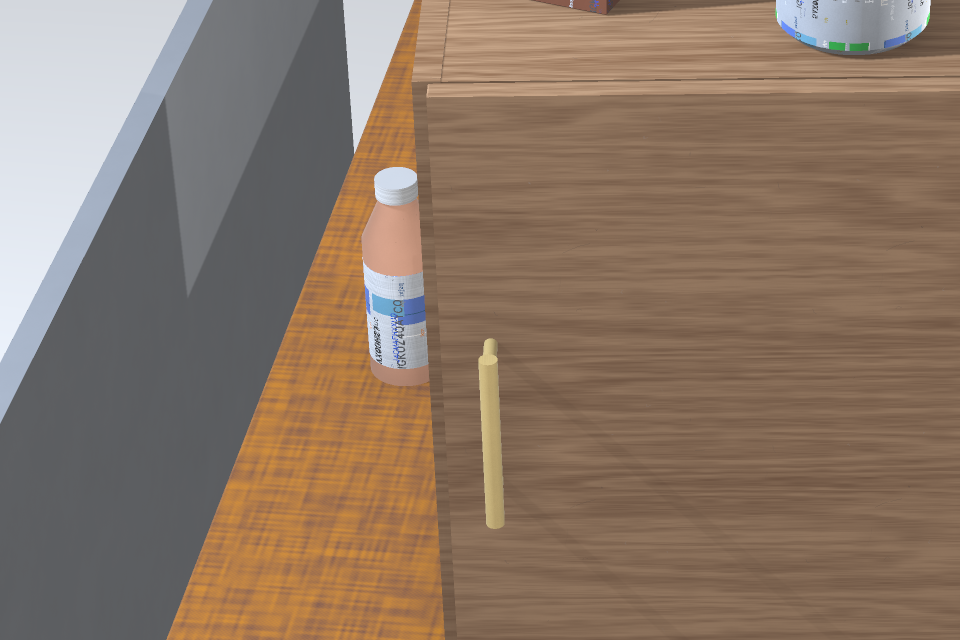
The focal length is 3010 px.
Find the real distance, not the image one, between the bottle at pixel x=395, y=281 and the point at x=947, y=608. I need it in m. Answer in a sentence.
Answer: That's roughly 0.48 m.
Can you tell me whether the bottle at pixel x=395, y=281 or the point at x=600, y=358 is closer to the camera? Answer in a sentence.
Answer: The point at x=600, y=358 is closer.
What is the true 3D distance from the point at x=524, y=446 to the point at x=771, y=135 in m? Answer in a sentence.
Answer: That's roughly 0.25 m.
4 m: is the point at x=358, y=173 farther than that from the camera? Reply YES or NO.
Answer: NO
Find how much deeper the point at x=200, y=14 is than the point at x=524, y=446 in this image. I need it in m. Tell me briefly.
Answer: by 0.57 m
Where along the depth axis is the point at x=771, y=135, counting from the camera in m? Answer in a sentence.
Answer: I'd estimate 1.64 m.
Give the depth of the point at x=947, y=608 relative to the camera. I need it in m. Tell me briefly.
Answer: 1.82 m.
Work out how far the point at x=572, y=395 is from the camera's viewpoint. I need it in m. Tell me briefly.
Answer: Around 1.74 m.
